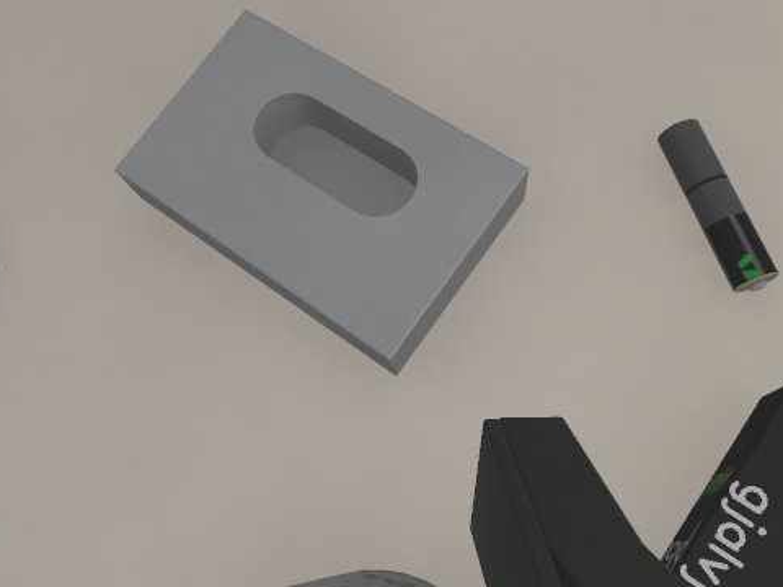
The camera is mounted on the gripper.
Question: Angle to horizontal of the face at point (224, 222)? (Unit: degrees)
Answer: 0

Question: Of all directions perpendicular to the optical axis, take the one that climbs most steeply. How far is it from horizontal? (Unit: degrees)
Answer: 18

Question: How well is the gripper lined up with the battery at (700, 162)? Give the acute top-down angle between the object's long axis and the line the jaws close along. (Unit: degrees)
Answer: 74

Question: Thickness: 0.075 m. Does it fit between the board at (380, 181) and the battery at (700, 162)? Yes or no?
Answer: No.

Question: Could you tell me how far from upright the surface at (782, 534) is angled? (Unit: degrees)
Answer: 90

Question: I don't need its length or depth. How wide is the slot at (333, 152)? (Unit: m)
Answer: 0.020

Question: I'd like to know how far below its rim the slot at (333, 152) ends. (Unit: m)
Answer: 0.018

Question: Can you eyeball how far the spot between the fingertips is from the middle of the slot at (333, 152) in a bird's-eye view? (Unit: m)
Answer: 0.086

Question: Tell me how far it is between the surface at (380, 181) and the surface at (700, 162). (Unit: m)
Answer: 0.080

